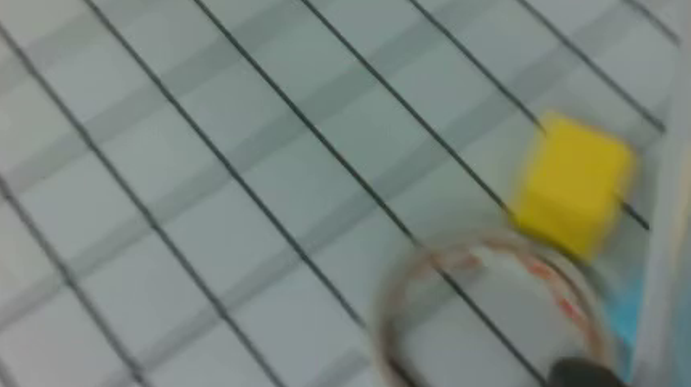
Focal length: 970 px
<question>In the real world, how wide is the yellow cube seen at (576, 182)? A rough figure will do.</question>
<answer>4 cm</answer>
